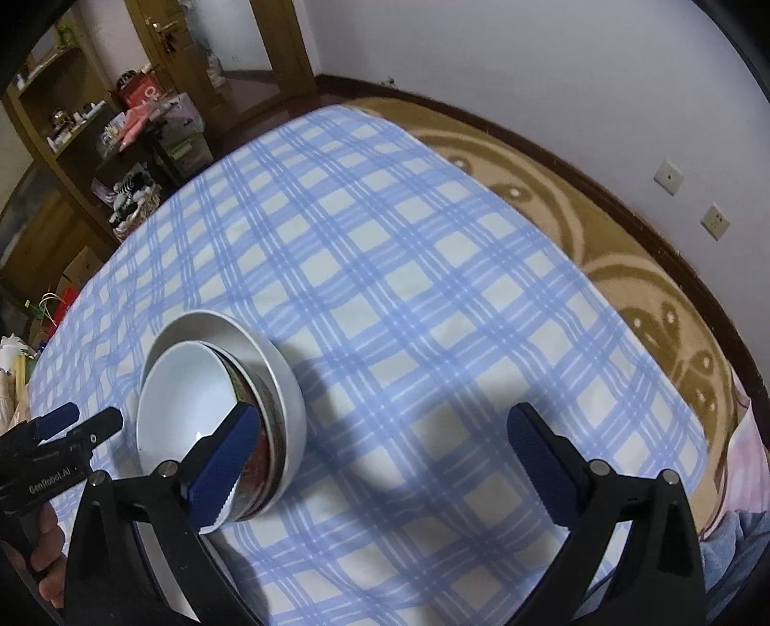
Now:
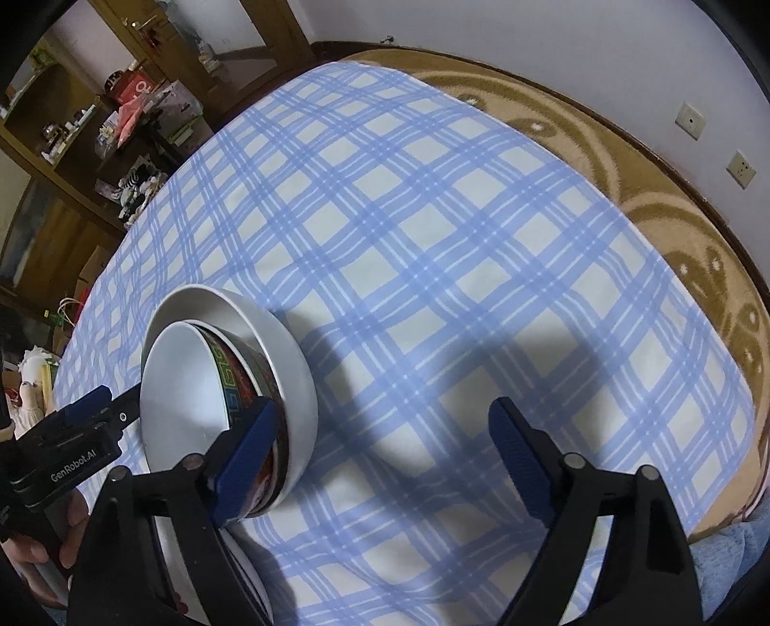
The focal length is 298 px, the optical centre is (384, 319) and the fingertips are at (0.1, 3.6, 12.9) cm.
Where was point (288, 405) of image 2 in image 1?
[286, 424]
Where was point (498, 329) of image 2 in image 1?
[462, 371]
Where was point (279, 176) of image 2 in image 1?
[280, 216]
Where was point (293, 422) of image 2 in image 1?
[289, 439]
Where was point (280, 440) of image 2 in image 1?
[277, 454]
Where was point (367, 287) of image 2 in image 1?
[353, 329]
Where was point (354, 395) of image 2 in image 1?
[337, 419]
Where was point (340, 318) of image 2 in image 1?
[328, 353]
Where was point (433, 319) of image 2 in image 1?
[408, 360]
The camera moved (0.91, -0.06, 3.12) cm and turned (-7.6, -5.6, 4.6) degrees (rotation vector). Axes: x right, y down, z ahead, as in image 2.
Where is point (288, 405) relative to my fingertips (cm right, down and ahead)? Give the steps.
Match in image 1: (286, 424)
Lens distortion: small
With the camera's turn undone = (286, 424) rotated by (7.6, 5.6, -4.6) degrees = (327, 385)
Shift in x = 327 - 288 = 39 px
Pixels from centre = 327 - 384 = -57 px
Depth = (focal length × move right - pixels from centre × move ahead) / shift = (298 × 0.91 - (-57) × 3.12) / 39 = (271.18 - (-177.84)) / 39 = 449.02 / 39 = 11.5 cm
Right of the camera ≈ -4.0 cm
Down from the camera ≈ 3.6 cm
From the fingertips = (right, down, depth) - fingertips = (-4.0, 3.6, 11.5) - (0.1, 3.6, 12.9) = (-4.1, 0.0, -1.4) cm
Would closing now pinch that exact spot? maybe
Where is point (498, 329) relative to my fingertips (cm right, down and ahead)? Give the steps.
Match in image 1: (462, 371)
Lens distortion: small
With the camera's turn undone = (462, 371) rotated by (7.6, 5.6, -4.6) degrees = (495, 324)
Shift in y = 324 - 329 = -5 px, too small to triangulate
Depth ≈ 15.5 cm
Right of the camera ≈ 6.3 cm
Down from the camera ≈ 0.5 cm
From the fingertips = (right, down, depth) - fingertips = (6.3, 0.5, 15.5) - (0.1, 3.6, 12.9) = (6.2, -3.1, 2.6) cm
Would closing now pinch that exact spot? no
